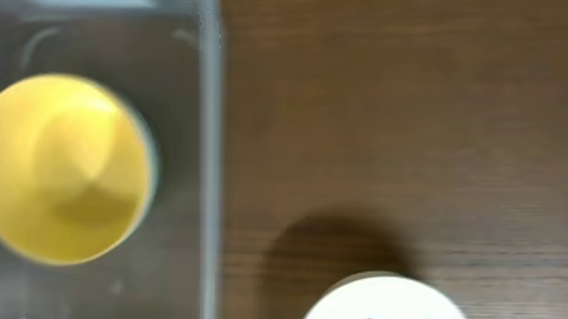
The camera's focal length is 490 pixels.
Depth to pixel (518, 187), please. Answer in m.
Approximately 0.349 m.

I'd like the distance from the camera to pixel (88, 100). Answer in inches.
Approximately 12.8 in.

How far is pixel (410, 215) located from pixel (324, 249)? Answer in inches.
Approximately 2.7 in.

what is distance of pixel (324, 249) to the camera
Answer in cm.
Approximately 36.2 cm.

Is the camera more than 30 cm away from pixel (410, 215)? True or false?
True.

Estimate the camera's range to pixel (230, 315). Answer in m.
Approximately 0.372 m.

